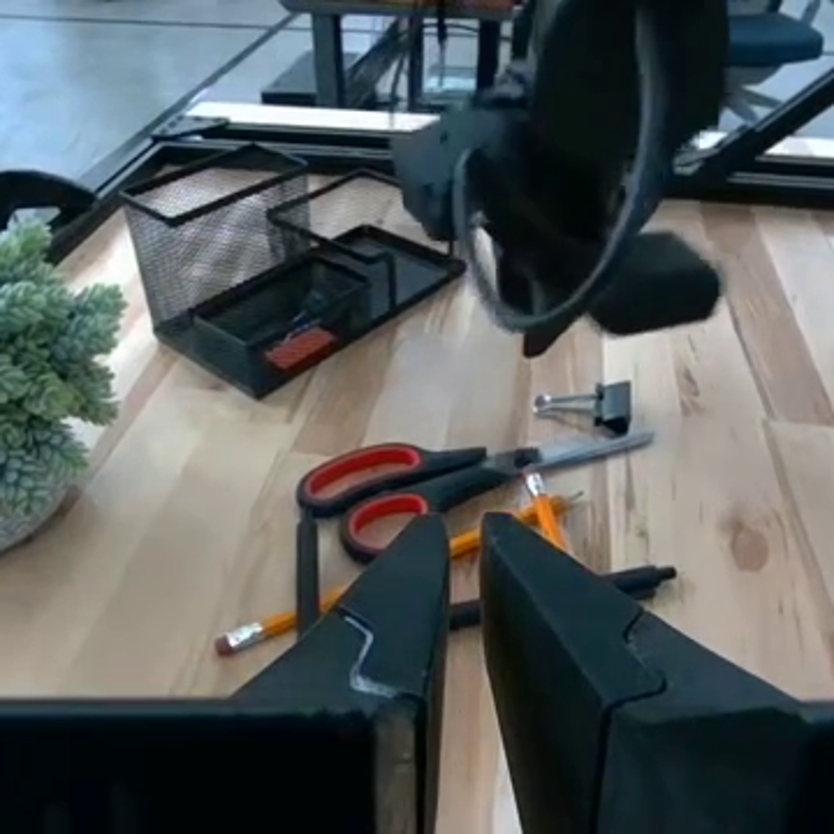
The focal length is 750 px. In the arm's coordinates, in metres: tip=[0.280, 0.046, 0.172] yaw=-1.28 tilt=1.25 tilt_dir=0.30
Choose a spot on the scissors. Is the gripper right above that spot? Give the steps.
Scissors: pixel (406, 483)
Going straight down, the gripper lands: below the image
Error right in the image ≈ -0.015 m
Error up in the image ≈ 0.209 m
Image right, in the arm's axes = (cos(yaw), sin(yaw)) = (cos(-1.28), sin(-1.28)) = (0.287, -0.958)
Image up, in the arm's axes = (-sin(yaw), cos(yaw)) = (0.958, 0.287)
Move = error right * image right + error up * image up = -0.015 * (0.287, -0.958) + 0.209 * (0.958, 0.287) = (0.196, 0.074) m
New position = tip + move = (0.280, 0.046) + (0.196, 0.074) = (0.476, 0.120) m
Distance to move = sqrt(0.196^2 + 0.074^2) = 0.210 m
Lined up (within 0.02 m)? 0.210 >= 0.02, so no
